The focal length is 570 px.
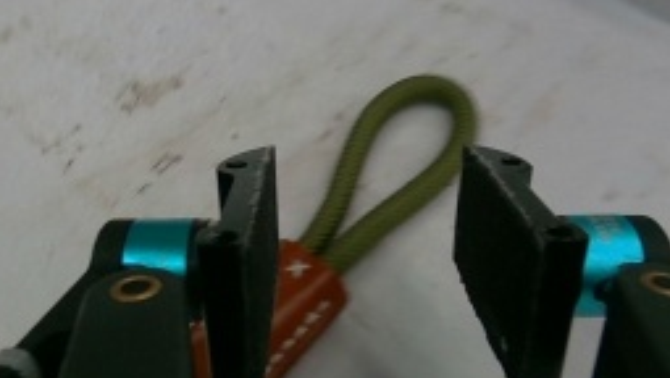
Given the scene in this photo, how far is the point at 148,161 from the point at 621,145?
0.129 meters

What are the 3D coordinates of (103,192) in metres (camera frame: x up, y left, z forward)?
(-0.001, 0.065, 0.160)

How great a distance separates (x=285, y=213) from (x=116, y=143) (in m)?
0.060

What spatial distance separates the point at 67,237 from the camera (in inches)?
6.04

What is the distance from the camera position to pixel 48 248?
152 mm

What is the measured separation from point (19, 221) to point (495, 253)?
13.2cm

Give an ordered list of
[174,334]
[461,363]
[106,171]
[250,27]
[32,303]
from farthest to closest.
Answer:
[250,27] → [106,171] → [32,303] → [461,363] → [174,334]

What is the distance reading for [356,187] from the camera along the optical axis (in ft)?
0.494

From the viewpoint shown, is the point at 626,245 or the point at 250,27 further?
the point at 250,27

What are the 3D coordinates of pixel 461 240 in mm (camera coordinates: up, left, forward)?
(-10, -24, 108)

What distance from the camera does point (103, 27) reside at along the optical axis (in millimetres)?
203

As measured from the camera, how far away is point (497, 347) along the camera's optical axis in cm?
9.1

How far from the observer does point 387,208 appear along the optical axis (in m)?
0.139

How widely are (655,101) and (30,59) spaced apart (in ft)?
0.647

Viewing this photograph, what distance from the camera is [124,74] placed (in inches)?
7.38

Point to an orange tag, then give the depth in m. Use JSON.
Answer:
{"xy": [303, 297], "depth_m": 0.121}

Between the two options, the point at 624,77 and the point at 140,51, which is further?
the point at 140,51

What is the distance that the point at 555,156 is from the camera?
14.9 cm
